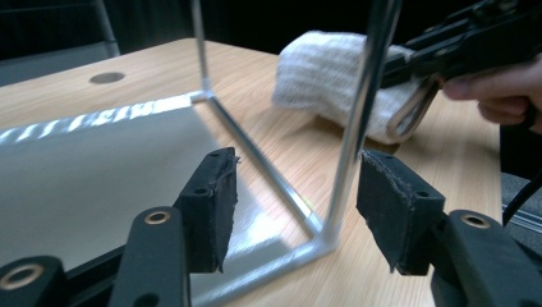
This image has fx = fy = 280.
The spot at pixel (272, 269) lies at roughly 17cm from the camera.
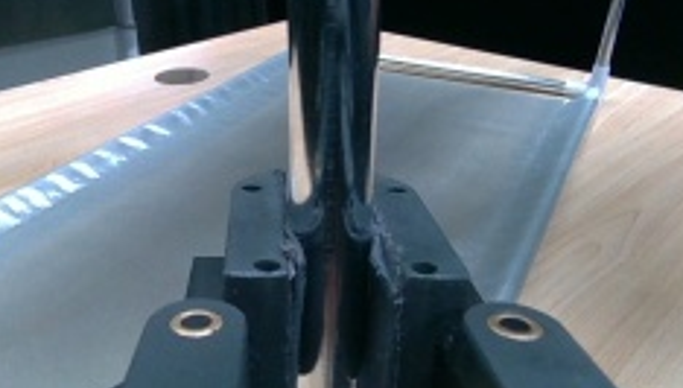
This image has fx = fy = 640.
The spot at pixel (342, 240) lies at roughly 9cm from the camera.
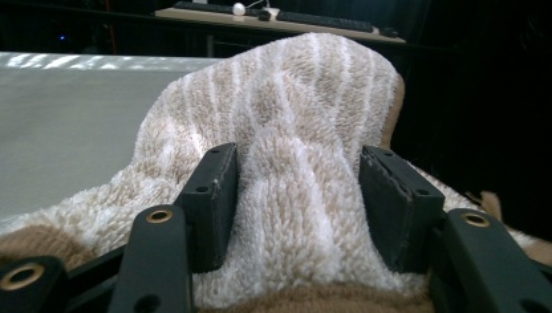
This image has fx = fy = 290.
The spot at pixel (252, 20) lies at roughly 118cm from the camera.
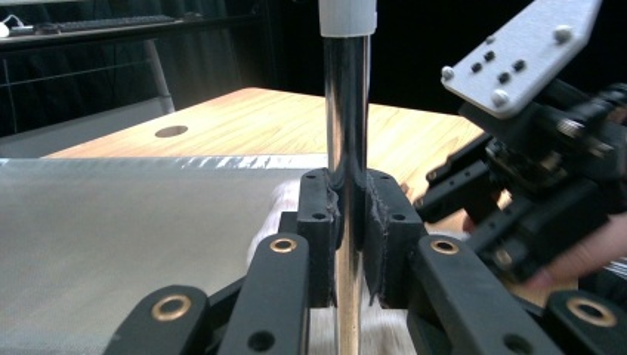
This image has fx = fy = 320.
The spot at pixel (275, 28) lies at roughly 139cm from the camera.
